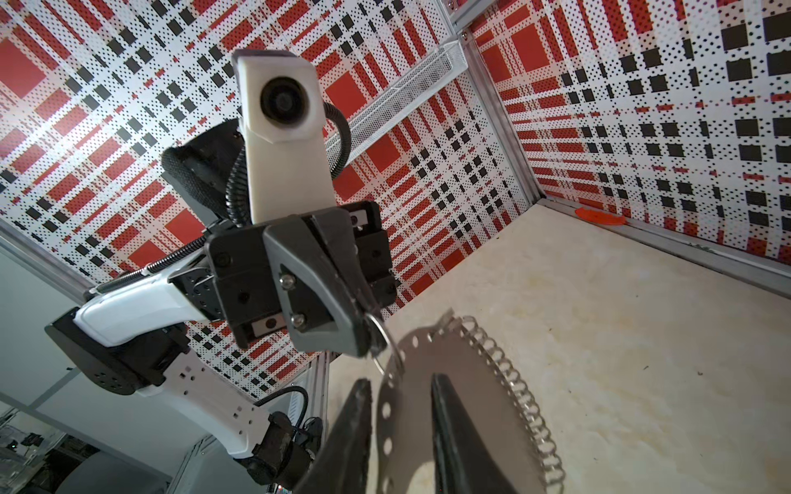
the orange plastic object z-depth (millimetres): 597
